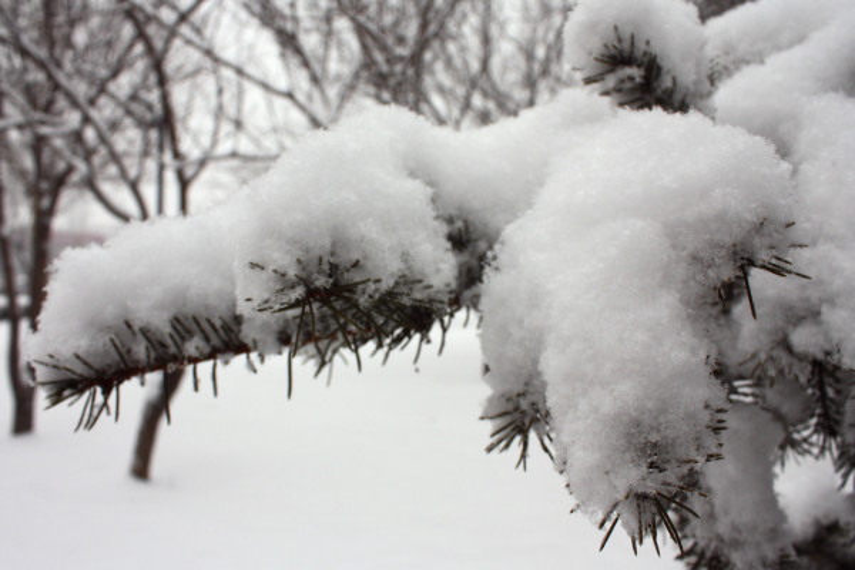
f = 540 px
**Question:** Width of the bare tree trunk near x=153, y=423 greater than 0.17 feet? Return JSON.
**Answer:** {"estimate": true}

